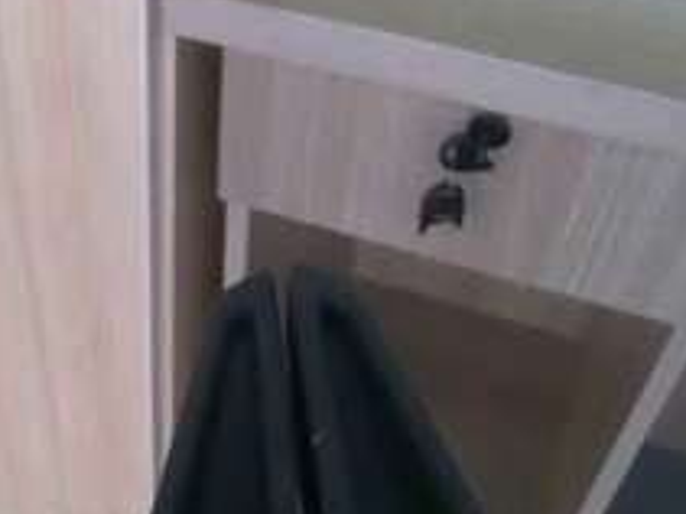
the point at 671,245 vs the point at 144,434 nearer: The point at 671,245.
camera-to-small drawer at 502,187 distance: 23 inches.
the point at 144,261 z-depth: 26 inches.
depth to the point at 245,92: 23 inches.
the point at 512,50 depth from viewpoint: 21 inches.
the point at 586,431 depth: 32 inches.
